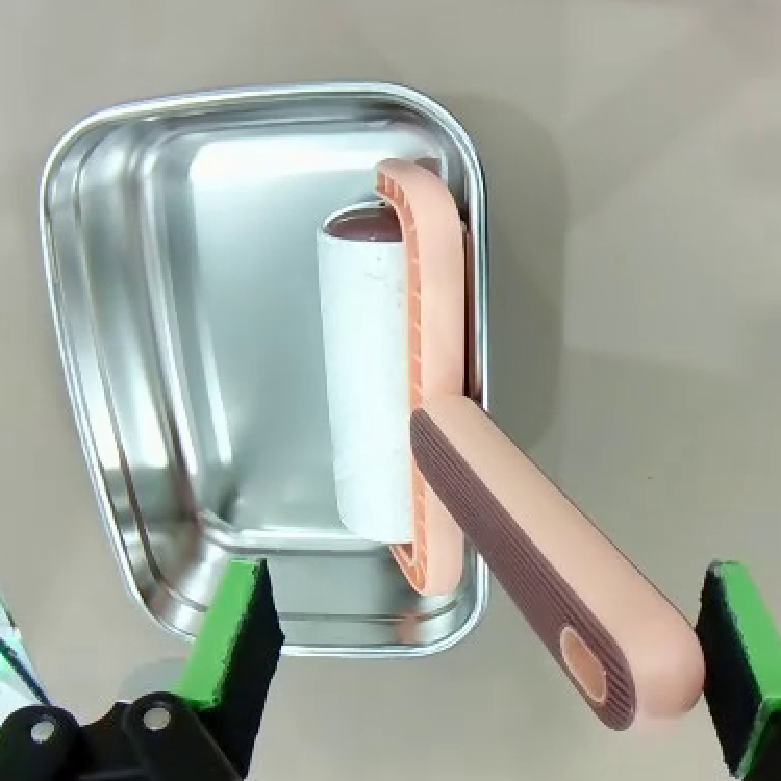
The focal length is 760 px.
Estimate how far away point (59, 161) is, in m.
0.176
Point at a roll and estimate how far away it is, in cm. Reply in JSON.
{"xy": [361, 248], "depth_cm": 19.9}
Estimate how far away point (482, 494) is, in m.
0.164
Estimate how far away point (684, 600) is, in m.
0.311
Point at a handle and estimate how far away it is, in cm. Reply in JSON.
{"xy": [611, 630], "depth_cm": 12.4}
